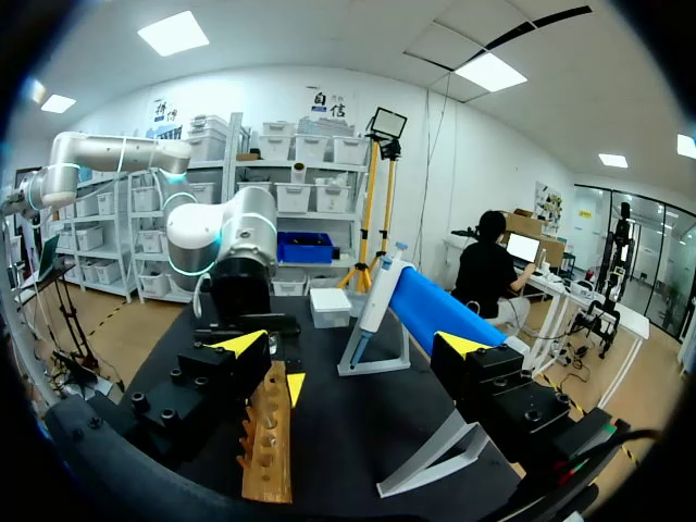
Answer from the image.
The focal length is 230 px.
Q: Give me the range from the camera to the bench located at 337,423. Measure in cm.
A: 31.7 centimetres
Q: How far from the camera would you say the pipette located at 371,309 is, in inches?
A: 13.4 inches
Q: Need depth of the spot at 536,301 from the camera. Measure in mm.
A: 2556 millimetres
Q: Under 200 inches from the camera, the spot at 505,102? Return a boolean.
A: True
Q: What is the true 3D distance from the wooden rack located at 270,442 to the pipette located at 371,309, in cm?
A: 24.2 centimetres
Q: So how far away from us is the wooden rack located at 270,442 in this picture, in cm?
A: 19.6 centimetres
